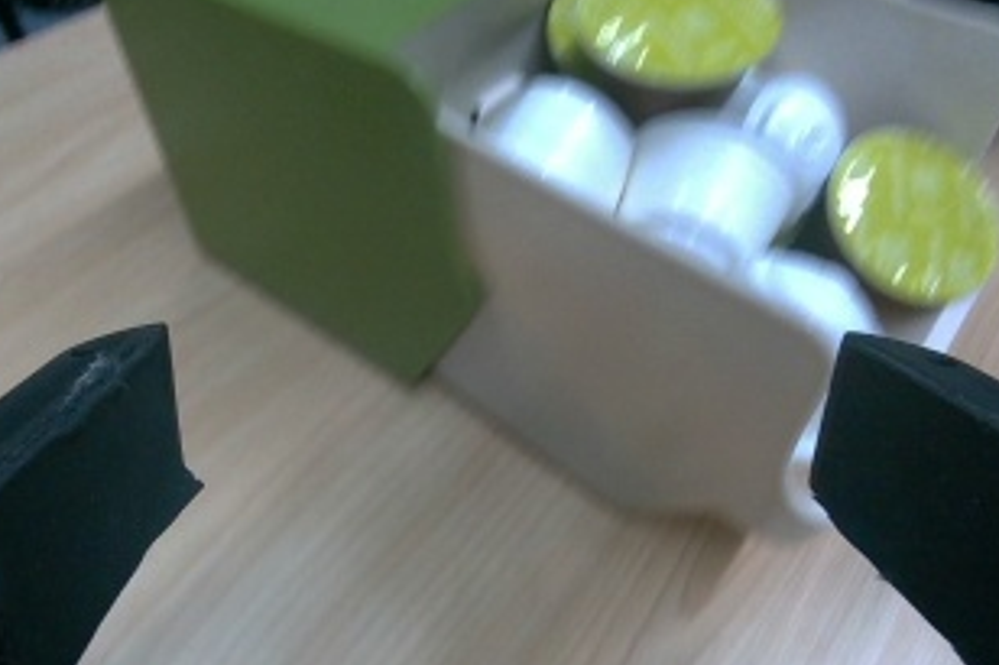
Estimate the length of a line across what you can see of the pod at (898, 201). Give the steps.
Real size ≈ 5.3 cm
Edges: (846, 149), (981, 284)
Apparent size = √((981 - 846)² + (284 - 149)²) = 191 px
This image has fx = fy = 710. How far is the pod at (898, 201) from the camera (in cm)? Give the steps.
Depth = focal length · real size / apparent size = 710 · 5.3 / 191 = 19.7 cm
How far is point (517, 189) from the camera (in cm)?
15.6
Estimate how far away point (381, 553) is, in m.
0.22
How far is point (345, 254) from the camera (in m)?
0.22
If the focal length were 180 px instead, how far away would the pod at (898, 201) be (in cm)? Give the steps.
Depth = focal length · real size / apparent size = 180 · 5.3 / 191 = 5.0 cm
